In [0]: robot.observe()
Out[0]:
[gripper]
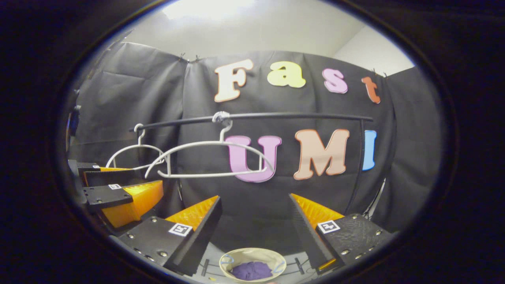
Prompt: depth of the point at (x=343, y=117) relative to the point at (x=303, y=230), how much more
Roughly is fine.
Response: 236mm

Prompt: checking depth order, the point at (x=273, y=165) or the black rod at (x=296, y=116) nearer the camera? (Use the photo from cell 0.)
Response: The black rod at (x=296, y=116)

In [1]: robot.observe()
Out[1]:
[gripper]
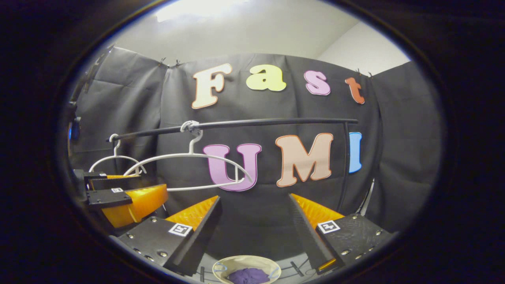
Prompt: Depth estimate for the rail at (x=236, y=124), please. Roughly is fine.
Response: 301mm

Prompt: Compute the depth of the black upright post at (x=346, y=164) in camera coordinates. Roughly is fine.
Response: 324mm

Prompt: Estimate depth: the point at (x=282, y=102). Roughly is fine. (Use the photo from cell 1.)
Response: 656mm

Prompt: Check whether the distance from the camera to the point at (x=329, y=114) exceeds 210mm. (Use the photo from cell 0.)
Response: Yep

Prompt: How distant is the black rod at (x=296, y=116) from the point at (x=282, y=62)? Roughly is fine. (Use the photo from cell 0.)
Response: 654mm

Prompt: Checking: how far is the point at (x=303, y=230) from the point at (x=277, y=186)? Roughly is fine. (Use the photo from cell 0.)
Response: 605mm

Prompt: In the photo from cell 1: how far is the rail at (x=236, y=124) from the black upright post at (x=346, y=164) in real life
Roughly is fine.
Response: 369mm

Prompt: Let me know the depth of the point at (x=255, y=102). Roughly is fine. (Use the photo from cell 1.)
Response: 658mm

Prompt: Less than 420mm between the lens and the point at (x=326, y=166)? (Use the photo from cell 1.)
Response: Nope

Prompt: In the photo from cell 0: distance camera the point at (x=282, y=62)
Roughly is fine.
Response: 670mm

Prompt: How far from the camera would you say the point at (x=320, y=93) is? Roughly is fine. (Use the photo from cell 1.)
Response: 665mm

